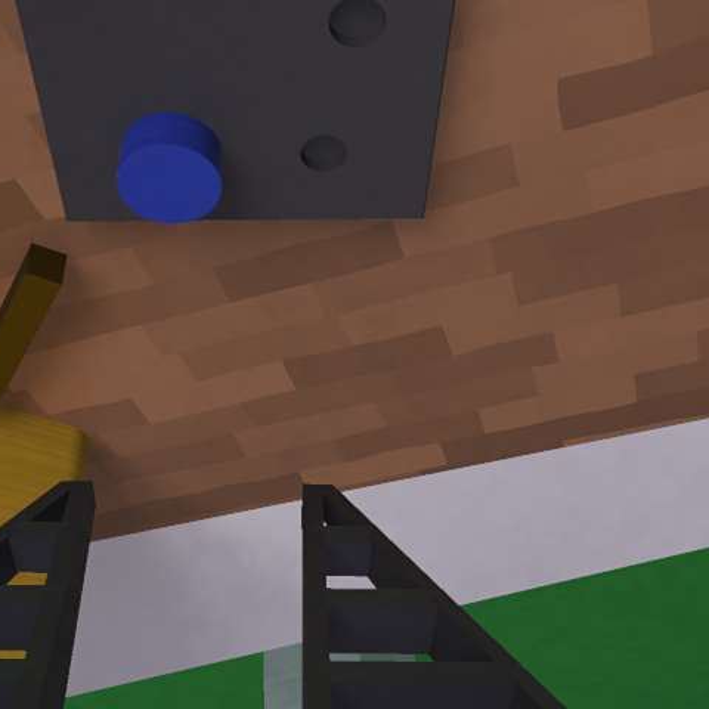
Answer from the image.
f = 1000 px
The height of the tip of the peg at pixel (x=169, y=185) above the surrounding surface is 1.1 centimetres.
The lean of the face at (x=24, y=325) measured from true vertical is 90 deg.
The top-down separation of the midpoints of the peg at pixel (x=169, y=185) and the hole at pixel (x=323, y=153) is 3.5 centimetres.
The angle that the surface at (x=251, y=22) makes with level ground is 0 deg.
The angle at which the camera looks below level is 39 deg.
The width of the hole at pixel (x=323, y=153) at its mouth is 1.1 centimetres.
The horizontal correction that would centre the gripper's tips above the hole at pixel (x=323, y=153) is 3.8 centimetres.
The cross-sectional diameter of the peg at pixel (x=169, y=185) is 2.4 centimetres.
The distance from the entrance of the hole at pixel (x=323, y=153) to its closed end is 0.4 centimetres.
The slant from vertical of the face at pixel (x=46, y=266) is 0 deg.
